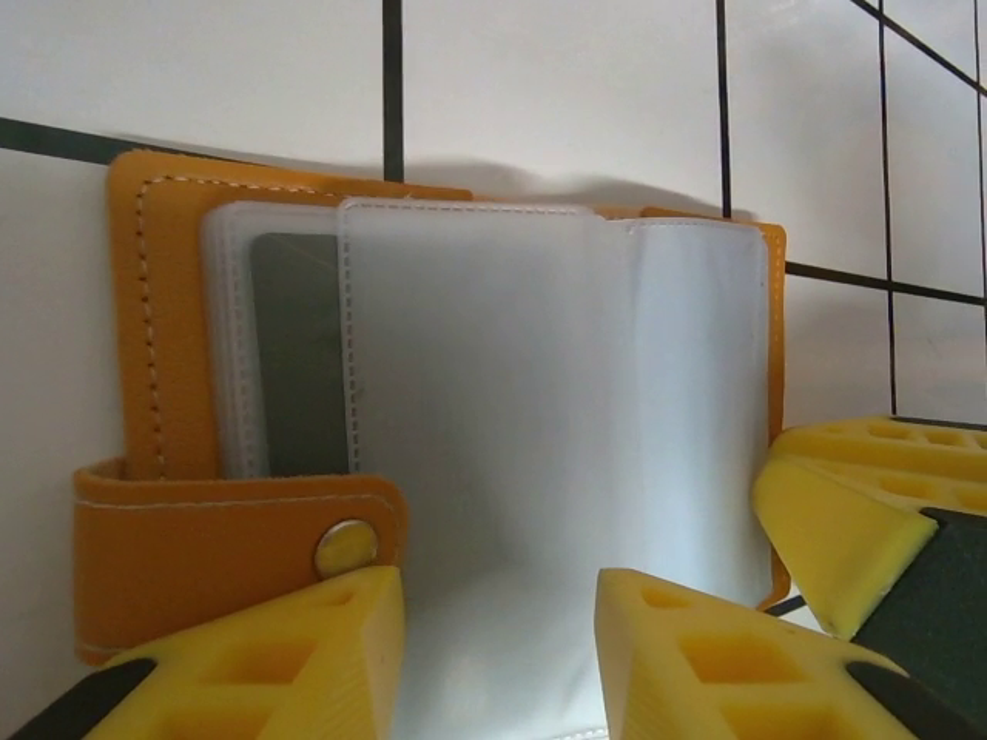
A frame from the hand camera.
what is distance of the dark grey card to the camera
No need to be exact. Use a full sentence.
The z-distance from the camera to the dark grey card is 3 in.

